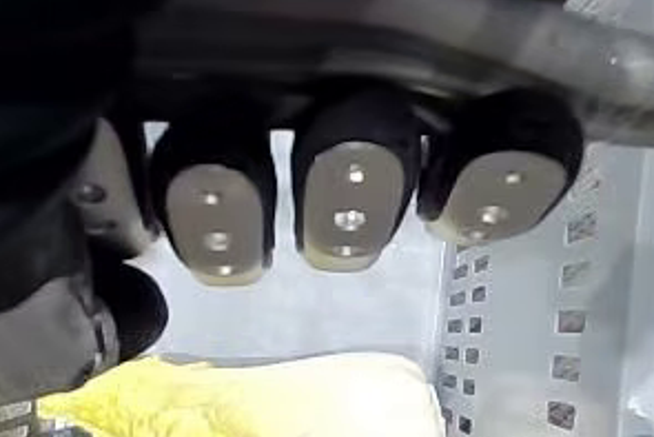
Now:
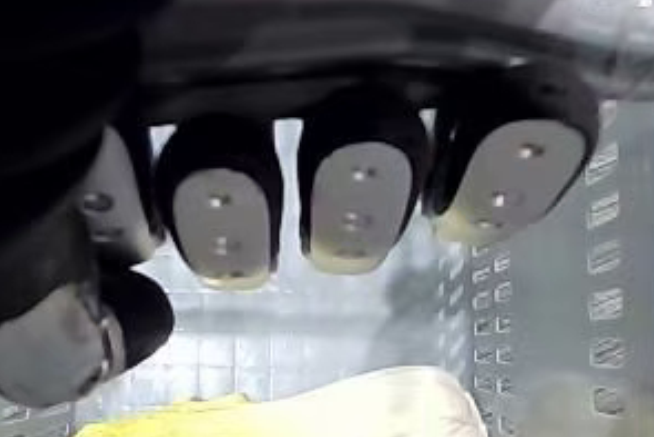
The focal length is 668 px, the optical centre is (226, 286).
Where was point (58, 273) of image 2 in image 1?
on the gripper
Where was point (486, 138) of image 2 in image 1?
on the gripper
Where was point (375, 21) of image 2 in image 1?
on the gripper
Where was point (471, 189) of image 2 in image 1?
on the gripper
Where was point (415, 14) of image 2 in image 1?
on the gripper
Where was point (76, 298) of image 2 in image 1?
on the gripper
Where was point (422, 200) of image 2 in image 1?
on the gripper
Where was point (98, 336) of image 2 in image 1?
on the gripper
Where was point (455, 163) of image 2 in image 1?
on the gripper
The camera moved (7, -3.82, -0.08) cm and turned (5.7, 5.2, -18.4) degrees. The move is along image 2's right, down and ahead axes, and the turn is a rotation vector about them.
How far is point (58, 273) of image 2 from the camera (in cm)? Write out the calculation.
Same point in image 1: it moves with the camera, so can't triangulate
Estimated depth ≈ 8.0 cm
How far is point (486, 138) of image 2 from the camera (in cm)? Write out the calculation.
Same point in image 1: it moves with the camera, so can't triangulate
Estimated depth ≈ 8.3 cm
